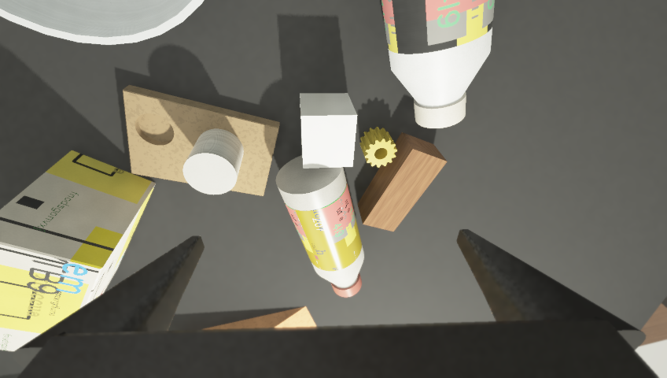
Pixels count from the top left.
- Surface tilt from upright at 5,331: 90°
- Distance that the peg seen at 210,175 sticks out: 31mm
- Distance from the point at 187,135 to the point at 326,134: 94mm
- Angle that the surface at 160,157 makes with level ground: 0°
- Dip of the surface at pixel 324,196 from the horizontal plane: 19°
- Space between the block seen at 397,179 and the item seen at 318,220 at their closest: 5mm
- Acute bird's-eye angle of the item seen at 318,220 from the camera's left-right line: 77°
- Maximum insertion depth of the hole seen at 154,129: 5mm
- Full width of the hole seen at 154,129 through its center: 23mm
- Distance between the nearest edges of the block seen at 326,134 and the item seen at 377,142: 12mm
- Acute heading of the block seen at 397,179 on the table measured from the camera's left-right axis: 66°
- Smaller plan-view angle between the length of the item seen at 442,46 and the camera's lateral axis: 75°
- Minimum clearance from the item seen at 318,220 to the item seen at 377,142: 17mm
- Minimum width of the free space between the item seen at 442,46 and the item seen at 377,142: 21mm
